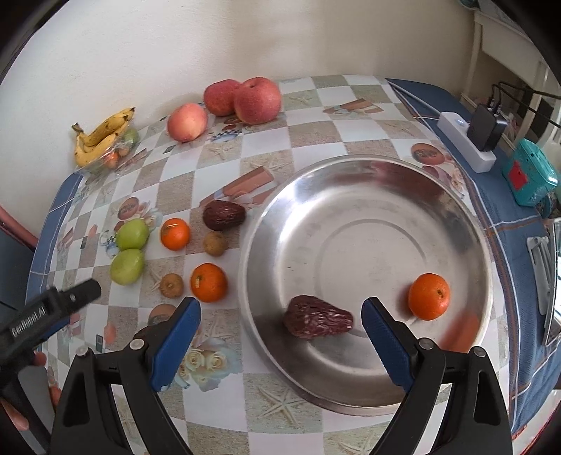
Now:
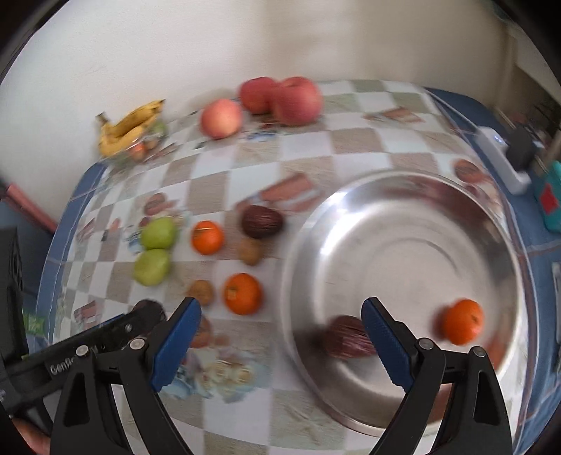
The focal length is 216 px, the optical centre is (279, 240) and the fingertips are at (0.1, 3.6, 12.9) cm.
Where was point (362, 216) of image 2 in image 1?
[317, 202]
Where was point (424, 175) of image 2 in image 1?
[379, 159]
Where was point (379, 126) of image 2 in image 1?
[338, 118]
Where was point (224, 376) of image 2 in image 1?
[198, 364]
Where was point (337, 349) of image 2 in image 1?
[299, 328]
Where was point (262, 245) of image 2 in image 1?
[225, 237]
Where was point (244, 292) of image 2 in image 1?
[208, 280]
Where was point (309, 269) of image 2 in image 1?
[267, 255]
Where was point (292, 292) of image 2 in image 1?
[252, 277]
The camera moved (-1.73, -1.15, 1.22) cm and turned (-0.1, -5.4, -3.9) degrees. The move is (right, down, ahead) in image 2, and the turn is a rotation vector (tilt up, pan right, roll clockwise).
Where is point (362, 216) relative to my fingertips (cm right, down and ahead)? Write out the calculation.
In image 1: (317, 202)
Lens distortion: too large to triangulate
Depth by eye ≈ 19.0 cm
Right of the camera ≈ 7.7 cm
Down from the camera ≈ -2.3 cm
From the fingertips = (right, down, depth) − fingertips = (7.7, -2.3, 19.0) − (0.1, 3.6, 12.9) = (7.6, -5.9, 6.1) cm
Would closing now pinch that exact spot? no
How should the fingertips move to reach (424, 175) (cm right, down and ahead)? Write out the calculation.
In image 1: (379, 159)
Lens distortion: too large to triangulate
Depth by eye ≈ 16.5 cm
Right of the camera ≈ 13.8 cm
Down from the camera ≈ -6.2 cm
From the fingertips = (right, down, depth) − fingertips = (13.8, -6.2, 16.5) − (0.1, 3.6, 12.9) = (13.7, -9.8, 3.6) cm
Would closing now pinch that exact spot? no
